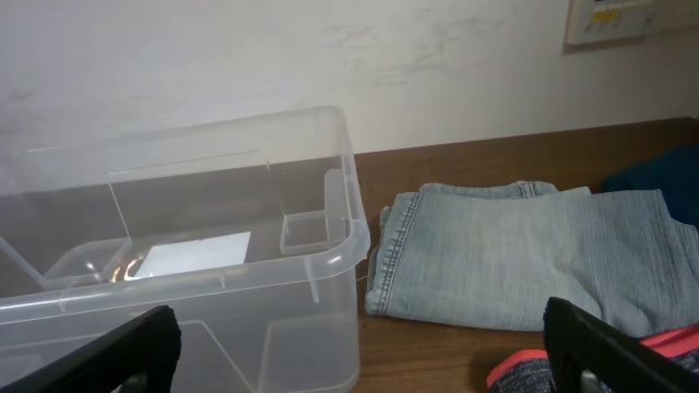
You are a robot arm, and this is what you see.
From the viewpoint of this photo, the surface at 289,323 is 243 mm away.
From the viewpoint of this photo, the surface at 426,170 is 554 mm away.
Judging by eye, the surface at 402,55 is 562 mm from the camera.
The Euclidean distance from the surface at 189,81 to the surface at 434,66 measures 401 mm.
